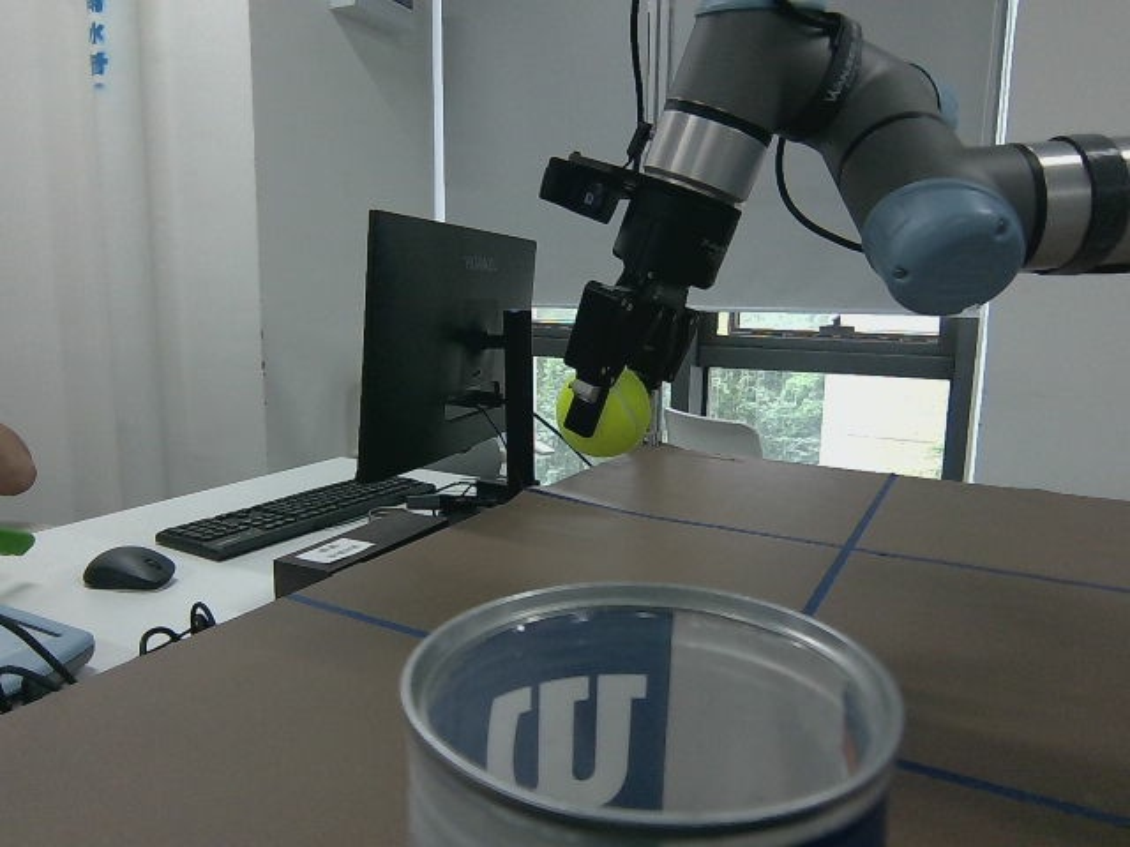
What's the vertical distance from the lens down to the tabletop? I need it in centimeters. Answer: ~27.2 centimeters
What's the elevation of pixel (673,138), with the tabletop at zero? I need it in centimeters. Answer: ~35.8 centimeters
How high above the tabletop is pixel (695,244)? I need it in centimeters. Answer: ~29.5 centimeters
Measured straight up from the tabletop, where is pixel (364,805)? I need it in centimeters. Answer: ~0.0 centimeters
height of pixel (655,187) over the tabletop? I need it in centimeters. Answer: ~32.9 centimeters
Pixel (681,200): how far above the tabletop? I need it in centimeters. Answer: ~32.1 centimeters
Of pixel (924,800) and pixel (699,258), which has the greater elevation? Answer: pixel (699,258)
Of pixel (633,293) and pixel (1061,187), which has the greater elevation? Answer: pixel (1061,187)
